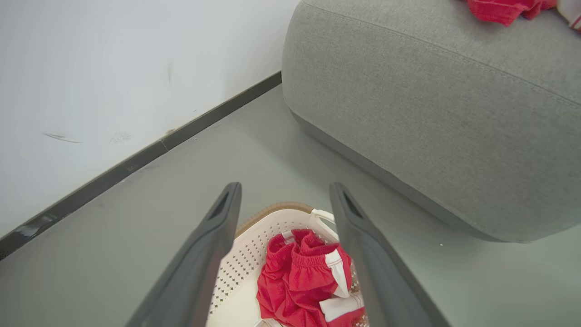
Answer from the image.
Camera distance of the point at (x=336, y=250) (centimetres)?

31.4 cm

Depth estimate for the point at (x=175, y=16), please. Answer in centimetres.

47.1 cm

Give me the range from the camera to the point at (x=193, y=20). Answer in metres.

0.501 m

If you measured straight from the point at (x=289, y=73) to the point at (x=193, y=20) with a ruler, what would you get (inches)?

10.6 in

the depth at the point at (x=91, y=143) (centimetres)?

49.8 cm

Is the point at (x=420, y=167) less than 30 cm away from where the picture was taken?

no

